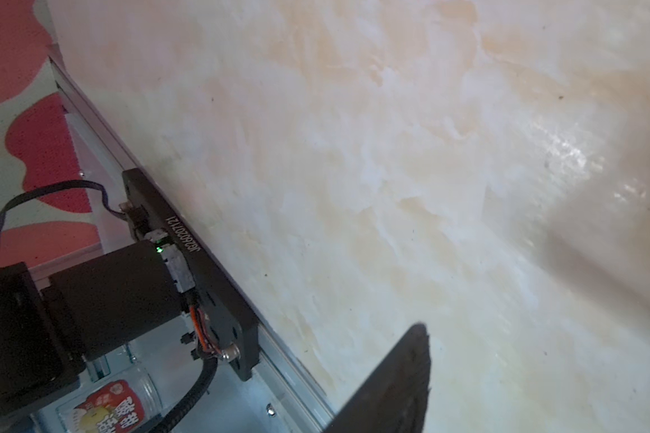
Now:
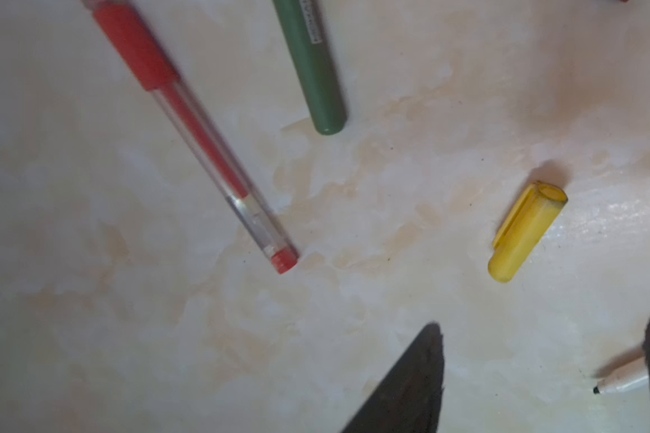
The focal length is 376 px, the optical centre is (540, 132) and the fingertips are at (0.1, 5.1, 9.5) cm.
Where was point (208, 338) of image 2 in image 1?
[286, 3]
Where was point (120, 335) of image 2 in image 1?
out of view
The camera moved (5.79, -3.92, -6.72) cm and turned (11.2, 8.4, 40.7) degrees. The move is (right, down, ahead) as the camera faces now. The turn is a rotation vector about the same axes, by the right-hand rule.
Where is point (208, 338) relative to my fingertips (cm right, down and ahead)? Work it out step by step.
Same point in image 1: (286, 3)
Lens distortion: small, but non-square pixels can throw off triangulation
Depth by eye ≈ 19.9 cm
Right of the camera ≈ -17.6 cm
Down from the camera ≈ 10.2 cm
From the fingertips = (right, down, depth) − fingertips = (-17.6, 10.2, 19.9) − (0.1, 5.1, 9.5) = (-17.7, 5.1, 10.4) cm
Would the fingertips close on that exact spot? no
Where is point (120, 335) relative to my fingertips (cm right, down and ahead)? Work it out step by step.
Same point in image 1: out of view, so can't triangulate
Depth by eye ≈ 21.0 cm
Right of the camera ≈ -23.4 cm
Down from the camera ≈ 10.6 cm
From the fingertips = (right, down, depth) − fingertips = (-23.4, 10.6, 21.0) − (0.1, 5.1, 9.5) = (-23.5, 5.5, 11.5) cm
Would the fingertips close on that exact spot? no
